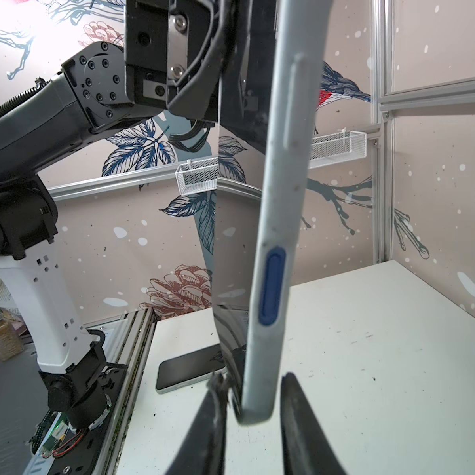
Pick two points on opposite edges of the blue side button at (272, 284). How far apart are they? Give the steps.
Real size ≈ 2.1 cm
Edges: (267, 325), (277, 246)
Apparent size = √((277 − 267)² + (325 − 246)²) = 80 px
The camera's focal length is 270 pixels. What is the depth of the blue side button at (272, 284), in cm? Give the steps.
Distance from the camera = focal length × real size ÷ apparent size = 270 × 2.1 ÷ 80 = 7.1 cm
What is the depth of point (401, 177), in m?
0.707
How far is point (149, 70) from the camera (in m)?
0.162
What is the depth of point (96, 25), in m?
0.572
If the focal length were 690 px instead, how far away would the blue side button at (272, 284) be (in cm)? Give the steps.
Distance from the camera = focal length × real size ÷ apparent size = 690 × 2.1 ÷ 80 = 18.1 cm
